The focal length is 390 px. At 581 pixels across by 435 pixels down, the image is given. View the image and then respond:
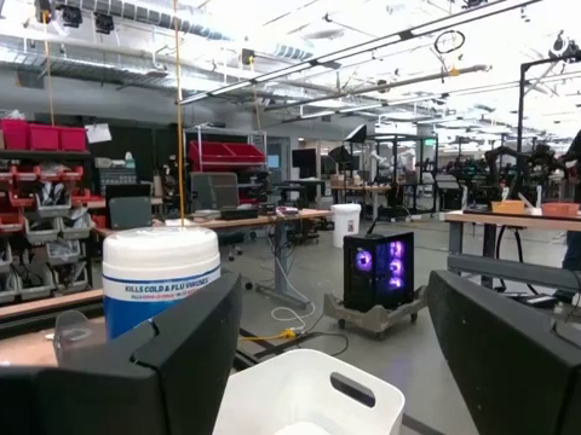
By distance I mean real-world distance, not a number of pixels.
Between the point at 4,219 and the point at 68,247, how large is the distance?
34.2cm

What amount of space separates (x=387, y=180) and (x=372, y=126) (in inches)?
35.08

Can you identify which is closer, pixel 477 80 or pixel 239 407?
pixel 239 407

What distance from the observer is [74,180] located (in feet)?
7.53

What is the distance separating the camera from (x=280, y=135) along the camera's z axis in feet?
17.16

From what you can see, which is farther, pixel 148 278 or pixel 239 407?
pixel 239 407

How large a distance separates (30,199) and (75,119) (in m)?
2.94

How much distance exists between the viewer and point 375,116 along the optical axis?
5355mm

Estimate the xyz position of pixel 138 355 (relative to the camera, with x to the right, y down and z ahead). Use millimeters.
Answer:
(-24, 22, 61)

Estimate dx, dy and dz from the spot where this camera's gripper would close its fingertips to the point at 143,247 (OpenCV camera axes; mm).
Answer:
(-112, 1, 157)

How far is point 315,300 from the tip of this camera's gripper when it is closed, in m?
2.86

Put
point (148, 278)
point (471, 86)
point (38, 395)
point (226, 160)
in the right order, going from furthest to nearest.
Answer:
point (471, 86)
point (226, 160)
point (148, 278)
point (38, 395)

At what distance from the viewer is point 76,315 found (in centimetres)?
70.0

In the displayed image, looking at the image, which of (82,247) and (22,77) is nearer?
(82,247)

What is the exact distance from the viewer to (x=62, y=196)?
2246 millimetres

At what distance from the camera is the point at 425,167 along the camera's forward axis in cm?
487.7

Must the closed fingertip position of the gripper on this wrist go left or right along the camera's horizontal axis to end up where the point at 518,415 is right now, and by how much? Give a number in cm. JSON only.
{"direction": "right", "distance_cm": 2.9}

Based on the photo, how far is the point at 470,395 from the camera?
0.276ft

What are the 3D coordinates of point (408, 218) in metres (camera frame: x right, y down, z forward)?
(1.467, 0.007, 4.848)

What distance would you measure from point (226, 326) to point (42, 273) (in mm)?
2480

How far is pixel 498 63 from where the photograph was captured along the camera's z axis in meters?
4.76

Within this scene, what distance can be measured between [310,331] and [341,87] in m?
3.82

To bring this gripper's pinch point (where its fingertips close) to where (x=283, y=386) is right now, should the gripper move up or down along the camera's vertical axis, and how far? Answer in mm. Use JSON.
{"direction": "down", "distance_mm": 148}

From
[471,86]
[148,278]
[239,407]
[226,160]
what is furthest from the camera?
[471,86]

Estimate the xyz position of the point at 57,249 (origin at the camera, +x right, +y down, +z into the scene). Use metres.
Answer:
(-1.319, 0.181, 2.217)

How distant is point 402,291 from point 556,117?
9.349 feet

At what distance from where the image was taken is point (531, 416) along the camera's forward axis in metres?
0.07
